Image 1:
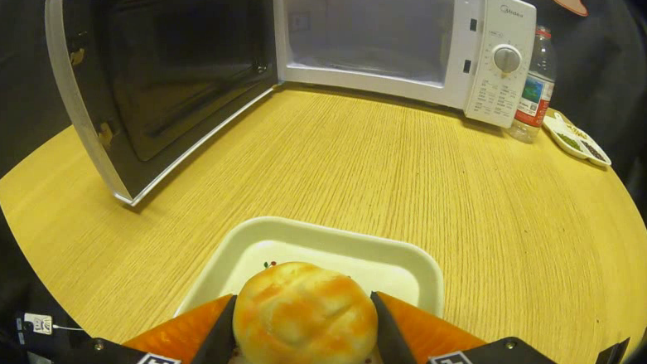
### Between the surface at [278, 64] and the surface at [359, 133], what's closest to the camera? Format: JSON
{"result": "surface at [359, 133]"}

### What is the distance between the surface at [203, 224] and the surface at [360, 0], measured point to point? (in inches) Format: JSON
{"result_in": 15.8}

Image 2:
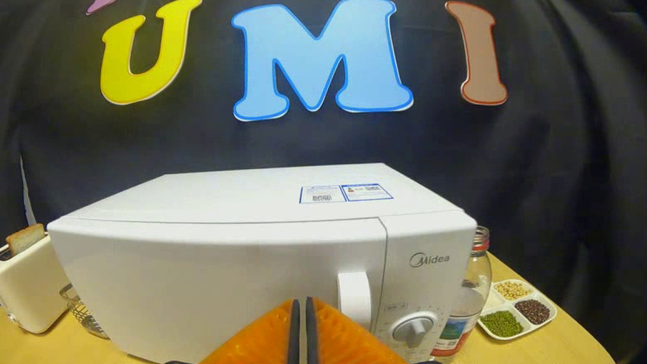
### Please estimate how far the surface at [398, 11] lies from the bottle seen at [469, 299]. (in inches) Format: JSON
{"result_in": 23.1}

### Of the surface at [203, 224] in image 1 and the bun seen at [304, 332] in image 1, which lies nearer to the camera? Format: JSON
{"result": "bun seen at [304, 332] in image 1"}

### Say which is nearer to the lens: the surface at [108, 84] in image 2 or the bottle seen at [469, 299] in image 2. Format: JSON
{"result": "bottle seen at [469, 299] in image 2"}

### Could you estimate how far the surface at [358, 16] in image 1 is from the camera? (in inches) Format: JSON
{"result_in": 13.3}

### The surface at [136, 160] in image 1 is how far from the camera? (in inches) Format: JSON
{"result_in": 7.8}

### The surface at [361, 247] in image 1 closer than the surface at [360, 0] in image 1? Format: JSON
{"result": true}

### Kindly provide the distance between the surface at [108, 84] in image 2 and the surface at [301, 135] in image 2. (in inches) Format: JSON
{"result_in": 20.7}

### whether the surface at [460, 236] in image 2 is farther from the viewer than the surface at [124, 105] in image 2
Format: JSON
{"result": false}

